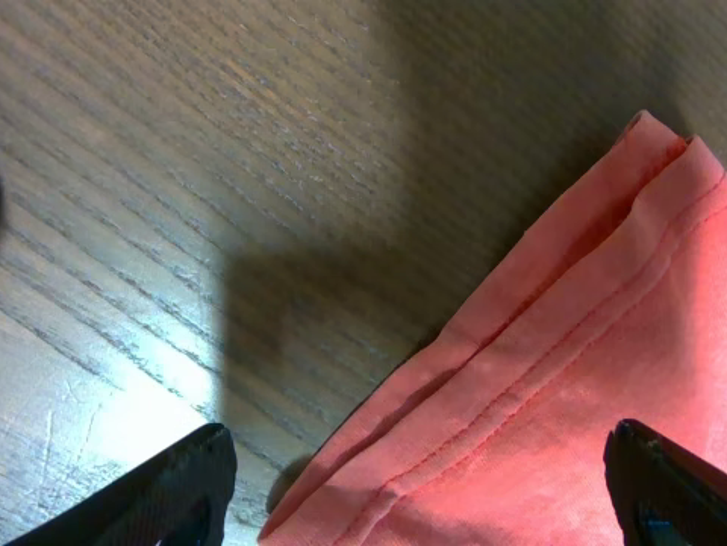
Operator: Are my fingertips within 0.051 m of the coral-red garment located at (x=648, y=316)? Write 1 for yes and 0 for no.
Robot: 0
